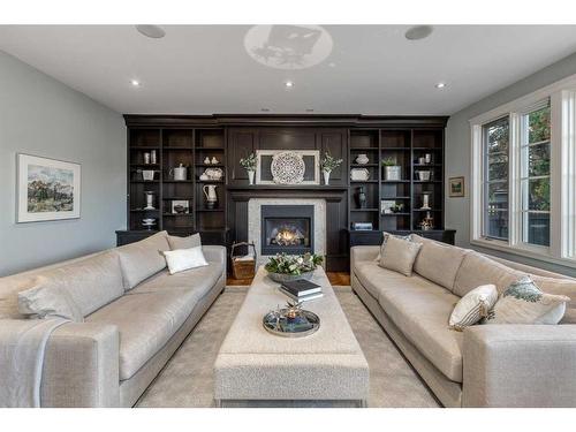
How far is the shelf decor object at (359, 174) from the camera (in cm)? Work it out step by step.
Edge pixels: (350, 174), (369, 174)
True size ~ 34.0 cm
Apparent size = 369 - 350 = 19 px
Focal length ~ 280 px
Depth = focal length * true size / apparent size = 280 * 34.0 / 19 = 501.1 cm
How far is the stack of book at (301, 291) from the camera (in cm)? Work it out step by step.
Edge pixels: (284, 293), (320, 285)
True size ~ 30.2 cm
Apparent size = sqrt((320 - 284)**2 + (293 - 285)**2) = 37 px
Depth = focal length * true size / apparent size = 280 * 30.2 / 37 = 228.5 cm
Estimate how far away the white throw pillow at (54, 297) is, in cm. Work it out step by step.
Edge pixels: (17, 304), (80, 310)
True size ~ 33.0 cm
Apparent size = sqrt((80 - 17)**2 + (310 - 304)**2) = 63 px
Depth = focal length * true size / apparent size = 280 * 33.0 / 63 = 146.7 cm
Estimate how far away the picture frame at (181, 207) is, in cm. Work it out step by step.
Edge pixels: (170, 207), (189, 207)
True size ~ 34.1 cm
Apparent size = 189 - 170 = 19 px
Depth = focal length * true size / apparent size = 280 * 34.1 / 19 = 502.5 cm
